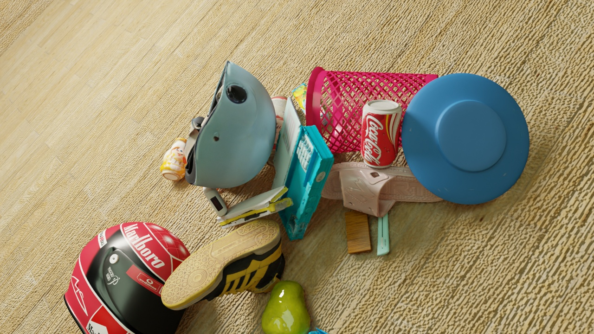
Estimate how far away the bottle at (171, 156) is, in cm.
108.6
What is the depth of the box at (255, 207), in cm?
84.6
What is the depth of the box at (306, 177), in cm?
81.9
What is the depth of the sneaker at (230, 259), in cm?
78.9
